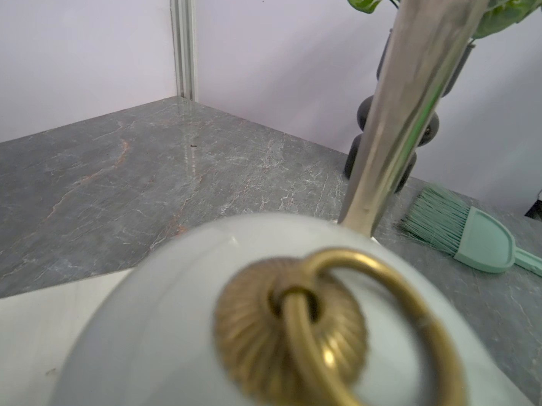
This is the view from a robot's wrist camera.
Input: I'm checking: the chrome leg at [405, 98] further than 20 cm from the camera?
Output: no
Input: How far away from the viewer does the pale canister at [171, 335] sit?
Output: I'd estimate 8.3 cm.
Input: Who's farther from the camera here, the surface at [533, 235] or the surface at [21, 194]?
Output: It's the surface at [533, 235].
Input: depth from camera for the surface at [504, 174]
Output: Somewhere near 44.0 cm.
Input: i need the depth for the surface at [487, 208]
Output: It's roughly 39.0 cm from the lens.
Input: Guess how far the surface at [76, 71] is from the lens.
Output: Estimated at 41.2 cm.
